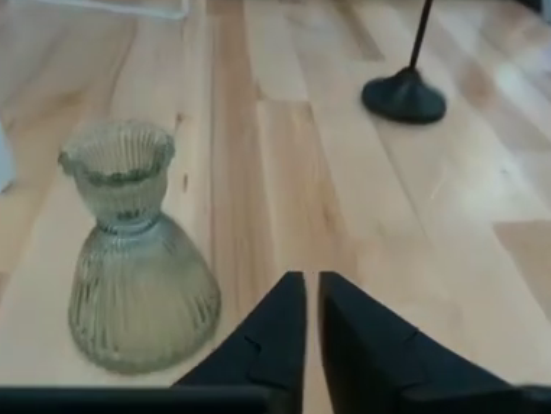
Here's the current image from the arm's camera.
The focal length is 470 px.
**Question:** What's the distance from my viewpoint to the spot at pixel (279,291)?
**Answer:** 0.093 metres

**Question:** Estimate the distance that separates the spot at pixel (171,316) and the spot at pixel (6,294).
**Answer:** 0.091 metres

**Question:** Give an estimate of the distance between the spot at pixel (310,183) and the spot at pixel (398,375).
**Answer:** 0.242 metres

